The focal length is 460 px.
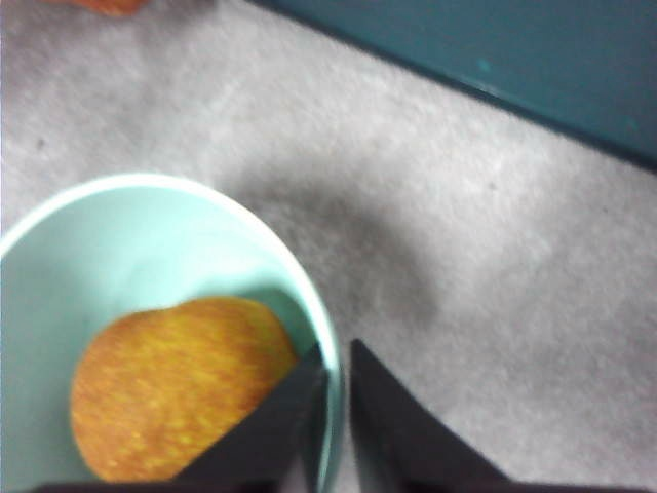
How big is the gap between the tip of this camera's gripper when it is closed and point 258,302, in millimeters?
43

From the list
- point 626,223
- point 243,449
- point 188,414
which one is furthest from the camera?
point 626,223

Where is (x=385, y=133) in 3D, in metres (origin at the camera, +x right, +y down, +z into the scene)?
(0.018, -0.041, 0.169)

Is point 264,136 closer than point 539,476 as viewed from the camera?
No

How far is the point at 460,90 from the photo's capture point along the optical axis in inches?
6.40

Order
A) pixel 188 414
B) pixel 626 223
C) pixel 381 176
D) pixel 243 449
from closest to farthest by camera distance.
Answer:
pixel 243 449 → pixel 188 414 → pixel 626 223 → pixel 381 176

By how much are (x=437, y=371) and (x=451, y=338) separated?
12mm

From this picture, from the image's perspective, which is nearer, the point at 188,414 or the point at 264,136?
the point at 188,414

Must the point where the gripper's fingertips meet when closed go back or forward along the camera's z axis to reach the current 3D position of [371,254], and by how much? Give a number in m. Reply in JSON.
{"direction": "forward", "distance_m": 0.041}

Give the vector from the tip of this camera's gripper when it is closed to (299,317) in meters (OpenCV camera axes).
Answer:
(-0.013, -0.007, 0.023)

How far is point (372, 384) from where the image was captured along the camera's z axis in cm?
9.5

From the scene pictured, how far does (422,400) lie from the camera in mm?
152

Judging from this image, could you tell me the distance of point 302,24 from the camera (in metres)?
0.185

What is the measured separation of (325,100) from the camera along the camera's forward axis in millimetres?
177

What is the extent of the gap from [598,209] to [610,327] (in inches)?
1.44

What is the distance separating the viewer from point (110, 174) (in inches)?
7.89

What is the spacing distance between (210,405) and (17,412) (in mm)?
67

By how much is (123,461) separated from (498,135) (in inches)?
5.92

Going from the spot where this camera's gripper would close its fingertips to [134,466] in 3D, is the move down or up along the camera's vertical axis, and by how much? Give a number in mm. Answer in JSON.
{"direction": "down", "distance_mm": 29}

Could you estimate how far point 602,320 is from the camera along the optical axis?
5.56 inches

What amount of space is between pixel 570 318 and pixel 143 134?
0.179 meters

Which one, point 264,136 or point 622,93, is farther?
point 264,136

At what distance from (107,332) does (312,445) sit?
0.079 meters

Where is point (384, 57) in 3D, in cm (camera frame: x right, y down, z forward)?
(1.8, -7.0, 17.2)

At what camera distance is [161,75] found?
0.657 ft

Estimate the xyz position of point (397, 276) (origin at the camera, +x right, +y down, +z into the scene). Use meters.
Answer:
(0.021, 0.011, 0.160)

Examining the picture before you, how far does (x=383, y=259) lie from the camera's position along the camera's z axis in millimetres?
162
